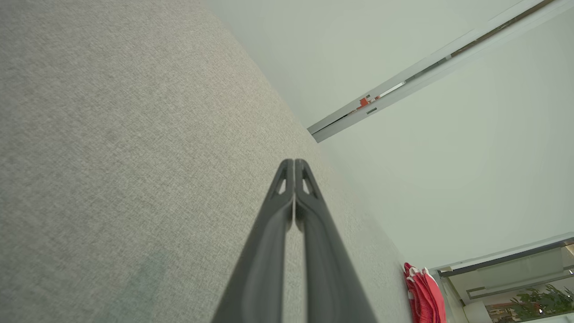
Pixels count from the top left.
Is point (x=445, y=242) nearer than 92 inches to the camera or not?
yes
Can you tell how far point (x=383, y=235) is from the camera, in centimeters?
56.8 centimeters
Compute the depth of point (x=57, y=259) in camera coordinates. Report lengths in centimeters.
10.8 centimeters
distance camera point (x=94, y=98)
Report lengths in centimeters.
15.2 centimeters
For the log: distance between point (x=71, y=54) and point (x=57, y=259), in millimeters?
143 millimeters
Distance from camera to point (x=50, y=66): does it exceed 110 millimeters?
yes
